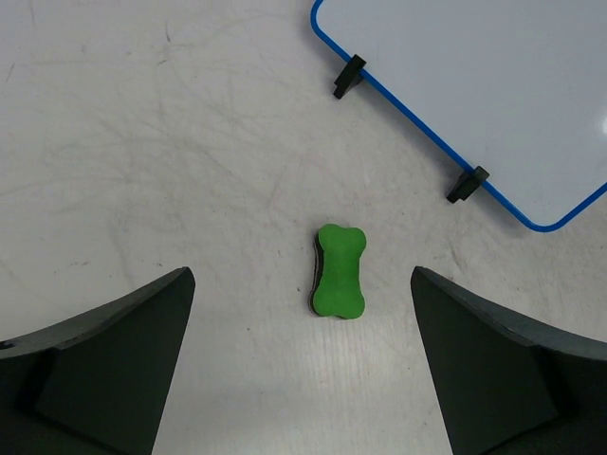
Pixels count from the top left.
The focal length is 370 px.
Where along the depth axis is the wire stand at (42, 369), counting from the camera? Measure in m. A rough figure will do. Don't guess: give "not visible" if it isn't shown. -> not visible
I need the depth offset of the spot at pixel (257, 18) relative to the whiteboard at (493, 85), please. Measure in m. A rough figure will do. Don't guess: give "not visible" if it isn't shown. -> ~0.05 metres
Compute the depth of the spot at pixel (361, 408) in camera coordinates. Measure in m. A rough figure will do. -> ~0.27 metres
